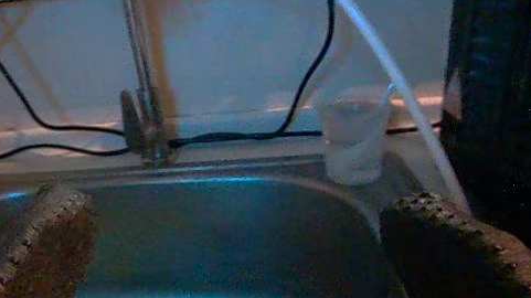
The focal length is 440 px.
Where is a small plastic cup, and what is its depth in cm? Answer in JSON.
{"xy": [354, 119], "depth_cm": 41.7}
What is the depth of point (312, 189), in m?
0.44
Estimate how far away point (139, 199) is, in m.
0.49
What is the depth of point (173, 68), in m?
0.53
